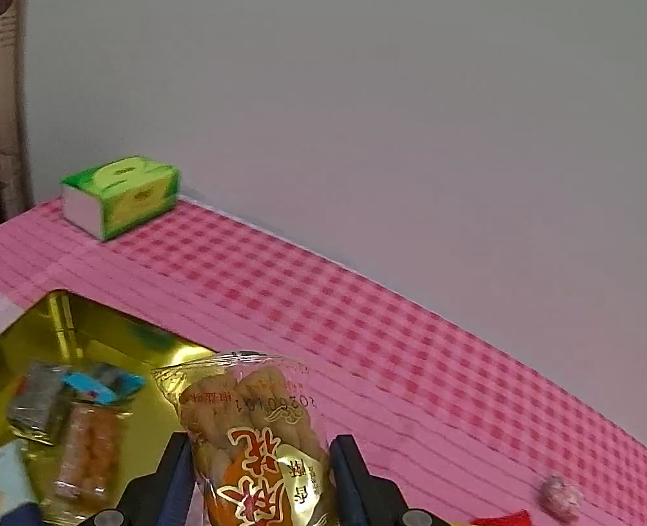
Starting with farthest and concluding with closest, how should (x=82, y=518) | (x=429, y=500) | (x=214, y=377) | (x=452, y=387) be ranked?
1. (x=452, y=387)
2. (x=429, y=500)
3. (x=82, y=518)
4. (x=214, y=377)

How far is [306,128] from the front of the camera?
1.495 ft

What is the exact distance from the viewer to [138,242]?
1.452 ft

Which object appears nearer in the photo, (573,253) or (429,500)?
(429,500)

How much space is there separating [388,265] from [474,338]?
139 mm

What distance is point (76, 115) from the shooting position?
23.42 inches

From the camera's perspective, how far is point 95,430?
212 mm

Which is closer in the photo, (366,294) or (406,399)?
(406,399)

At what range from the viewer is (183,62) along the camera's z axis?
1.556ft

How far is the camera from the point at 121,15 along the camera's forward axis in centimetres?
47.2

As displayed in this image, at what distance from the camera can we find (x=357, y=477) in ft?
0.278

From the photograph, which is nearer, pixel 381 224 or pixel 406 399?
pixel 406 399

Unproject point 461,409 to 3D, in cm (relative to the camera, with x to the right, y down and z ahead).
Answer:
(14.0, 13.6, 35.5)

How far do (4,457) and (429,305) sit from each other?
46.4cm

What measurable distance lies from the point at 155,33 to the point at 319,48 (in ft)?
0.831

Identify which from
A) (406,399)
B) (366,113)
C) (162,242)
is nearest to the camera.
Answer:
(406,399)

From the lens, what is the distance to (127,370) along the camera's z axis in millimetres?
283

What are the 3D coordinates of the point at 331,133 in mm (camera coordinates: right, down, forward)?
(13, -152, 447)

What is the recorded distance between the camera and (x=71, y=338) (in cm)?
28.8

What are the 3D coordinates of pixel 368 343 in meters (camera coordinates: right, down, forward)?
(0.046, 0.081, 0.397)

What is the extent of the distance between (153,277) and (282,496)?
0.356 m

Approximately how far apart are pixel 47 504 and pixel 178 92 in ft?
1.691

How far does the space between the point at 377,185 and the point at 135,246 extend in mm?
291
